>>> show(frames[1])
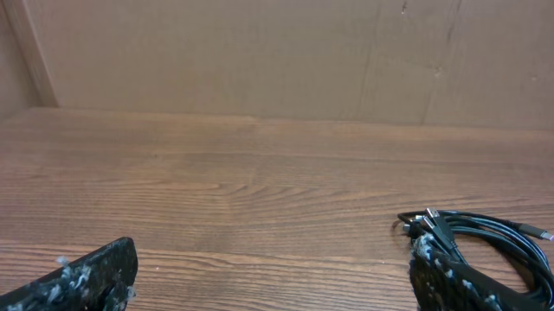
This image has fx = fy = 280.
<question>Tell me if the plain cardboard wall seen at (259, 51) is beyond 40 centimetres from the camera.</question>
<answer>yep</answer>
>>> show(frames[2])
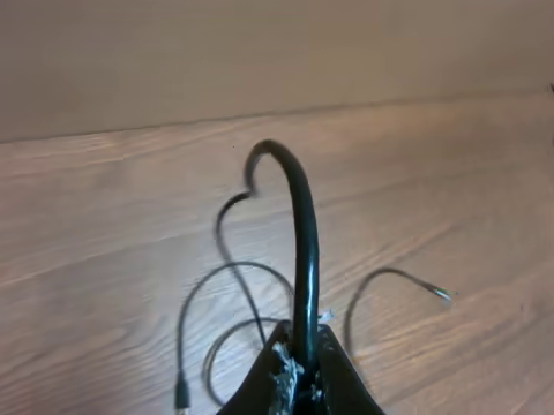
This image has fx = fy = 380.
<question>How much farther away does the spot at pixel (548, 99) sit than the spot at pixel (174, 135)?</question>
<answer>30.7 centimetres</answer>
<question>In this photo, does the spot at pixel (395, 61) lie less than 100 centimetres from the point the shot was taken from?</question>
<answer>yep</answer>
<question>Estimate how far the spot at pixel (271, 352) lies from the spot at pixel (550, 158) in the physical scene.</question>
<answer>93.0 centimetres</answer>
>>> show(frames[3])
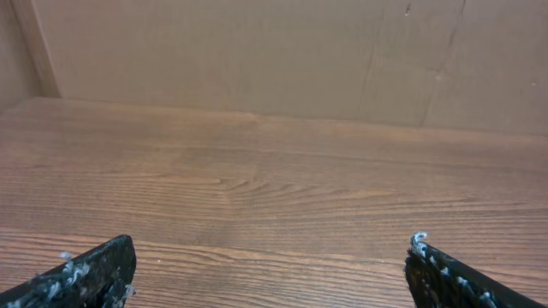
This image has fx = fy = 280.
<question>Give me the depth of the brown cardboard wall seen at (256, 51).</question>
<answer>56.0 centimetres</answer>
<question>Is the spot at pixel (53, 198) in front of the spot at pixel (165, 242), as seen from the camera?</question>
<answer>nope</answer>
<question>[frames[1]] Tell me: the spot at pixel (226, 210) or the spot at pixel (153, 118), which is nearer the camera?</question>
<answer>the spot at pixel (226, 210)</answer>
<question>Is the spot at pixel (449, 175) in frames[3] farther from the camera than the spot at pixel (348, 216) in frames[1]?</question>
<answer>yep</answer>
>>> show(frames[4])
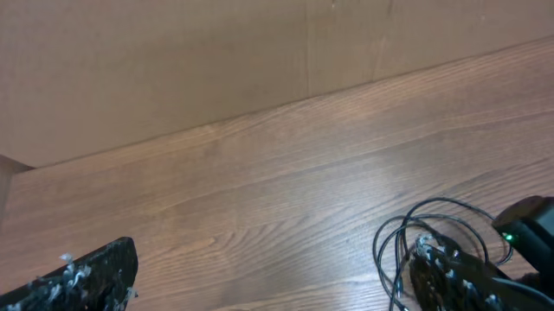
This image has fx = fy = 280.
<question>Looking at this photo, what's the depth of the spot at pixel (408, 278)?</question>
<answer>46.7 centimetres</answer>
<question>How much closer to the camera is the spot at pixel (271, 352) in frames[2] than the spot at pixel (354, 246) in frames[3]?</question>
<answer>23.7 centimetres</answer>
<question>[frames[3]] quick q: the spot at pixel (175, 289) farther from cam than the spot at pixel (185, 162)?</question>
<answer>nope</answer>
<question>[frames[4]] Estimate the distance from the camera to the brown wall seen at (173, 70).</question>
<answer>49.1 centimetres</answer>
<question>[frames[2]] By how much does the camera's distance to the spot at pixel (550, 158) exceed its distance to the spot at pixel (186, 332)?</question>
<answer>32.0 centimetres</answer>
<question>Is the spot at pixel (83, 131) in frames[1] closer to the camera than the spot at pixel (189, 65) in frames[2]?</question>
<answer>nope</answer>
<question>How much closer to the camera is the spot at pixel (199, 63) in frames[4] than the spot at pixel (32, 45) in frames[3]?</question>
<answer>9.2 centimetres</answer>
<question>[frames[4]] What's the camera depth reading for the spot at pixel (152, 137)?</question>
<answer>65.1 centimetres</answer>
